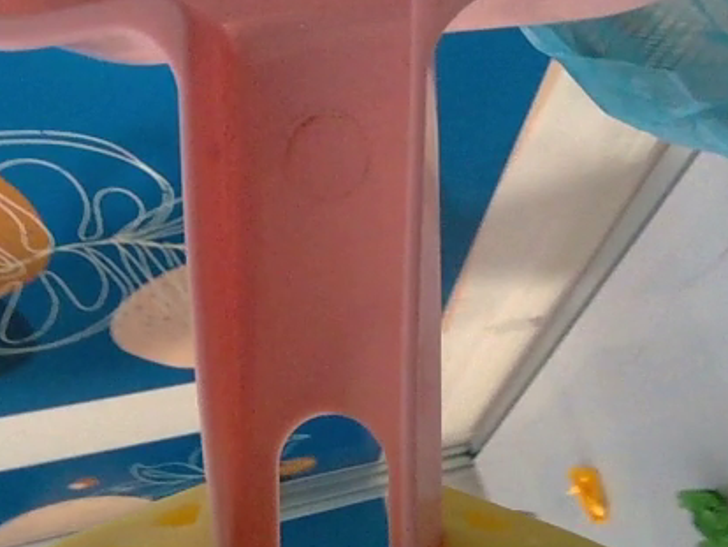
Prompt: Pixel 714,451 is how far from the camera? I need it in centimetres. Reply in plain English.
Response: In this image, the depth of pixel 714,451 is roughly 55.1 centimetres.

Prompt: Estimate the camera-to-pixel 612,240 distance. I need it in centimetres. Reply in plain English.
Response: Seen from the camera, pixel 612,240 lies at a depth of 63.6 centimetres.

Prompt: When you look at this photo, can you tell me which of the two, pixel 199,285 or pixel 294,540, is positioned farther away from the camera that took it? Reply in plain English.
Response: Of the two, pixel 199,285 and pixel 294,540, the farther is pixel 294,540.

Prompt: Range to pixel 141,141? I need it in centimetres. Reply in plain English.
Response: The distance between the lens and pixel 141,141 is 40.4 centimetres.

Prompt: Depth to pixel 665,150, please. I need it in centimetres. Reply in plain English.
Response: From where the picture was taken, pixel 665,150 is about 55.9 centimetres away.

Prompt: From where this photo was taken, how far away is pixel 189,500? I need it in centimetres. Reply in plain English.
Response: The depth of pixel 189,500 is 8.2 centimetres.

